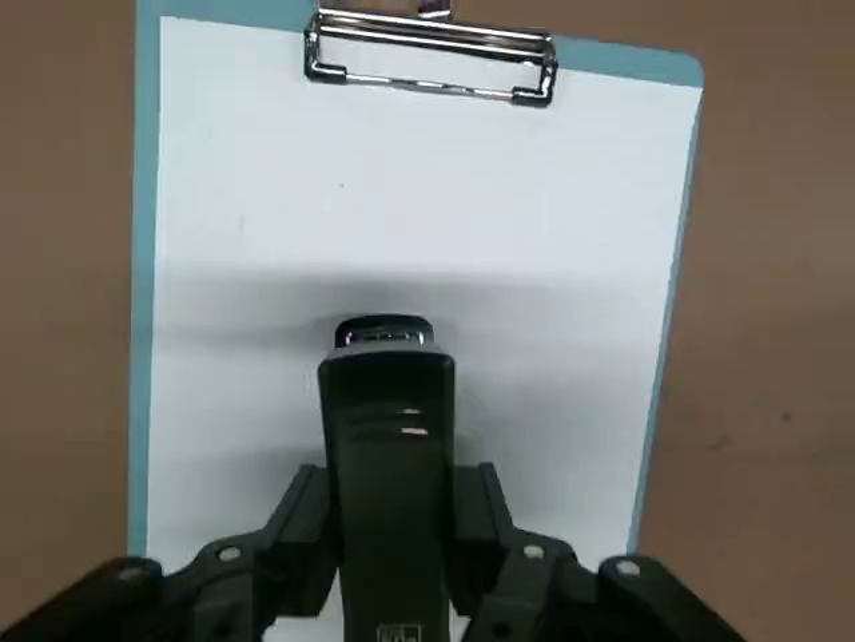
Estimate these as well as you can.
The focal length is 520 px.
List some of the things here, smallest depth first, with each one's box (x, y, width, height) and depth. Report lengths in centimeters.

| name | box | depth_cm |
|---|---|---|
| blue clipboard | [128, 0, 576, 554] | 20.3 |
| white paper sheet | [148, 19, 552, 551] | 21.1 |

